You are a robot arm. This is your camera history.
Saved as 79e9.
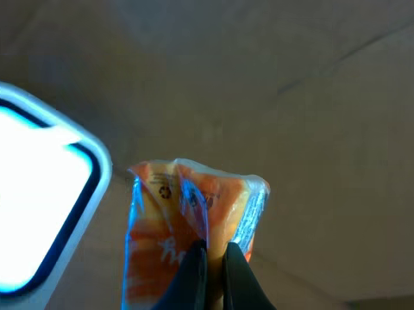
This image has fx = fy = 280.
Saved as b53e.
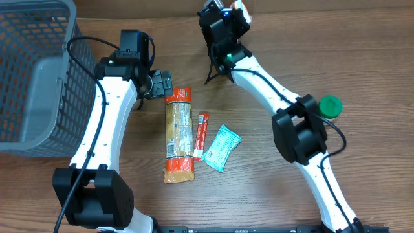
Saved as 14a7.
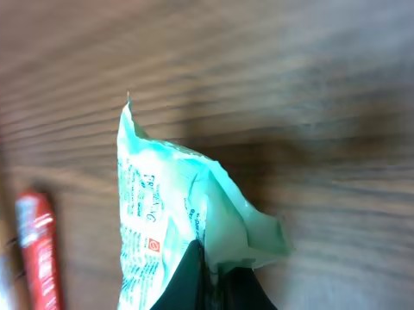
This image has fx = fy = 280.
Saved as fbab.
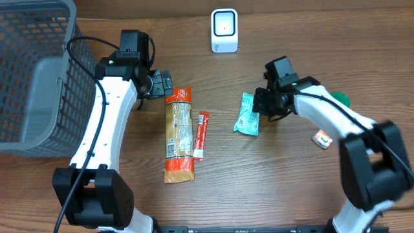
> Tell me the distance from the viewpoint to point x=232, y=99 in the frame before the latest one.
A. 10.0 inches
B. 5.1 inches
B. 5.1 inches
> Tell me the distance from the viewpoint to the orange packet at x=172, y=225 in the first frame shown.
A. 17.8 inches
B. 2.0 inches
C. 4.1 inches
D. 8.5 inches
C. 4.1 inches
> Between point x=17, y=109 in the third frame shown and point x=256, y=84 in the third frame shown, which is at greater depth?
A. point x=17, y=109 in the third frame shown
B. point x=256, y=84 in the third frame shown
A. point x=17, y=109 in the third frame shown
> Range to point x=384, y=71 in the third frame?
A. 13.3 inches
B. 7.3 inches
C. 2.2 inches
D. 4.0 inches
D. 4.0 inches
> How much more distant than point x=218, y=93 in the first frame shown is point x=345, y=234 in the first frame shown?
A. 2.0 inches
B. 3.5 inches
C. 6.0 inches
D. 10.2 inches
C. 6.0 inches
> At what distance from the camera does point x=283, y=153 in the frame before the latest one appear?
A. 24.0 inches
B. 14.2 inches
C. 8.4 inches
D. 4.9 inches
D. 4.9 inches
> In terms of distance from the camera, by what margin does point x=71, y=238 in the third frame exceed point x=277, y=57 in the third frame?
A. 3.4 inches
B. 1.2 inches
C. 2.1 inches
A. 3.4 inches
